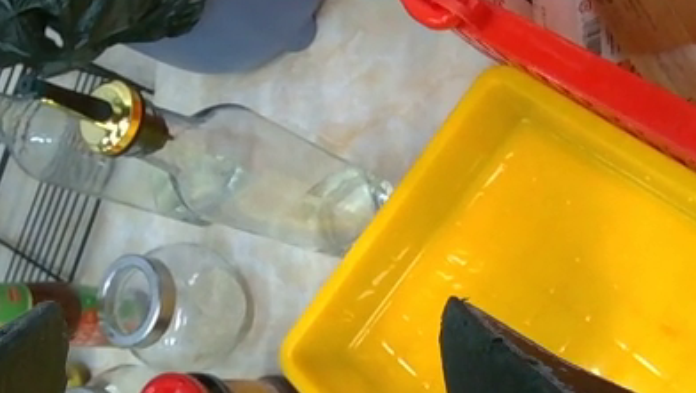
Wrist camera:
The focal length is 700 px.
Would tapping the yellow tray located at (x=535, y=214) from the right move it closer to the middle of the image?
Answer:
Yes.
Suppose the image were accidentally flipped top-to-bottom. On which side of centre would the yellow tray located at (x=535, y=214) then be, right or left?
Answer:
Right.
